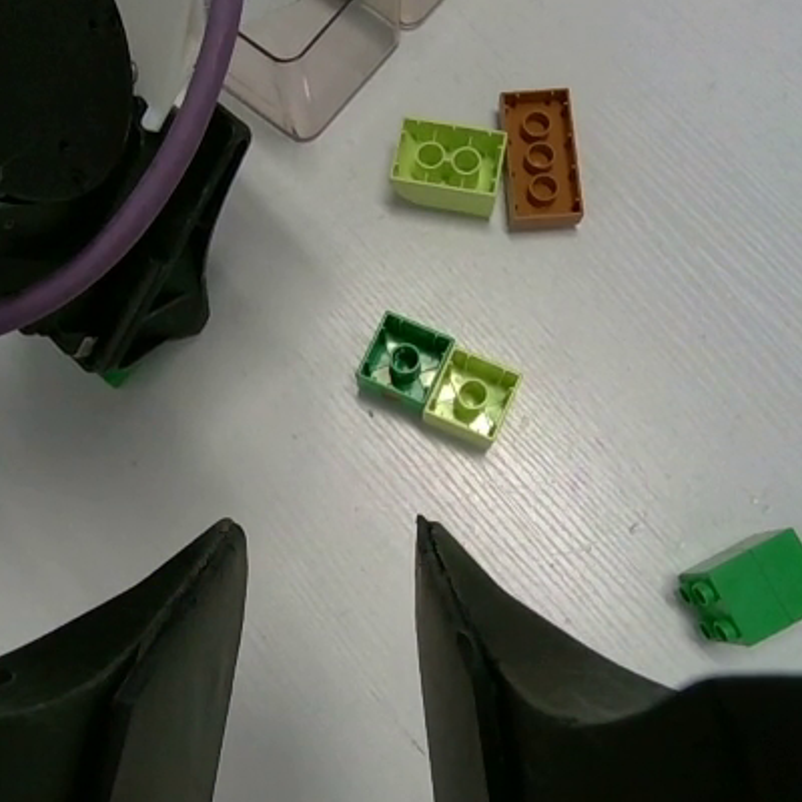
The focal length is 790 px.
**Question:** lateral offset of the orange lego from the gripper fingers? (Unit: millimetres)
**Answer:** 89 to the right

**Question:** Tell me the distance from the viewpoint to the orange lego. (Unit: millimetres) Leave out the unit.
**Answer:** 356

